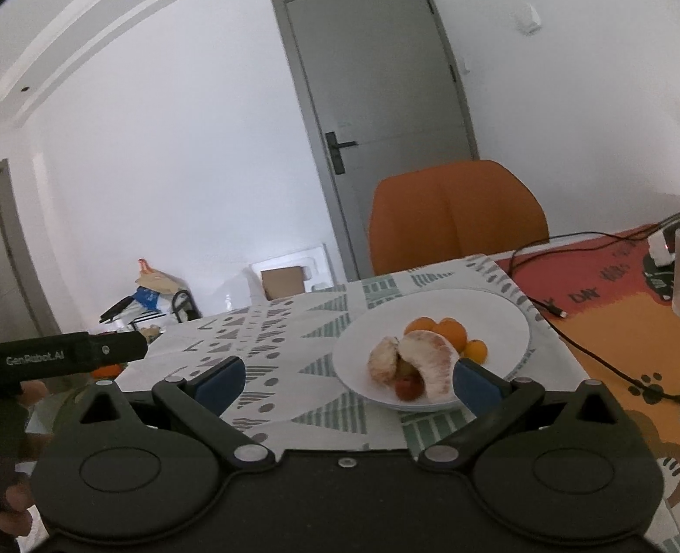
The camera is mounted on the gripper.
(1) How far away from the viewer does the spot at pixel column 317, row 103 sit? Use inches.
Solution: 61.2
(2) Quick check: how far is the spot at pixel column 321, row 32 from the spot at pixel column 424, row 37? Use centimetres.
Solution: 56.4
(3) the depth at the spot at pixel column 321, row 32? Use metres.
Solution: 1.409
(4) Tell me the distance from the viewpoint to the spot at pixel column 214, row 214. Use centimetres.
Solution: 179.4
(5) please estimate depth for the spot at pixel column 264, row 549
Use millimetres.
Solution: 33
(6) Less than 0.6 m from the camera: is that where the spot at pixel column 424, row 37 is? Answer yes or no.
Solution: No
